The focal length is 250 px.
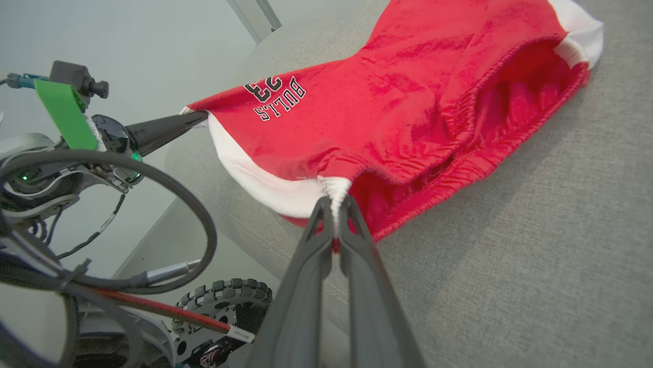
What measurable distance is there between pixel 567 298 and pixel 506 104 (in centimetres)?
12.9

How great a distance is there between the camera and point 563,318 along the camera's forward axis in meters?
0.118

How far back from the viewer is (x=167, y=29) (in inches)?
32.77

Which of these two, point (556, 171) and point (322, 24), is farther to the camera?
point (322, 24)

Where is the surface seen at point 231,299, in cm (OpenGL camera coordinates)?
(-16.1, -20.0, -43.0)

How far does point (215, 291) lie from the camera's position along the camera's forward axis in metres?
0.446

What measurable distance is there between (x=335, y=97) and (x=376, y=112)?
0.192 feet

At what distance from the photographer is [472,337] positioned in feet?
0.447

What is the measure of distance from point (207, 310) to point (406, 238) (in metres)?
0.404

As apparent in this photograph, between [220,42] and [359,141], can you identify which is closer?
[359,141]

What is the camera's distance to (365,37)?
33.6cm

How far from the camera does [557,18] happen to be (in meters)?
0.183

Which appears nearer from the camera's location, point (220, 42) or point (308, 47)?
point (308, 47)

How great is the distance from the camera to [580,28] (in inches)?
6.66

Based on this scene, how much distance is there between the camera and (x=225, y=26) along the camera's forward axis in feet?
3.142

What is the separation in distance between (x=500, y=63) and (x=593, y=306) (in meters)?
0.152

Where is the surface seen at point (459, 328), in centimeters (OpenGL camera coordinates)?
(7.7, -8.3, -14.1)
